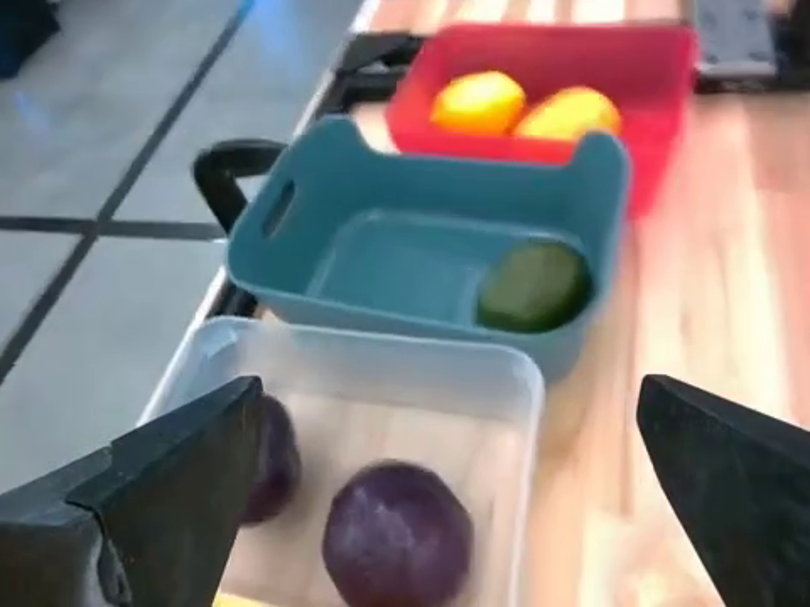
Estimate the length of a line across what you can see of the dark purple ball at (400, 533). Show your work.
Real size ≈ 6.4 cm
Endpoints: (324, 533), (473, 533)
Size in the image = 473 − 324 = 149 px
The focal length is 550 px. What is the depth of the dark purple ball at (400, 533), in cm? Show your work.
Distance = focal length × real size ÷ size in the image = 550 × 6.4 ÷ 149 = 23.6 cm
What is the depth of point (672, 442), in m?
0.10
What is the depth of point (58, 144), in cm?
224.3
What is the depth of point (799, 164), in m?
0.36
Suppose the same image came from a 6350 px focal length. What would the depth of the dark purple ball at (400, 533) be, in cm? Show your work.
Distance = focal length × real size ÷ size in the image = 6350 × 6.4 ÷ 149 = 272.8 cm
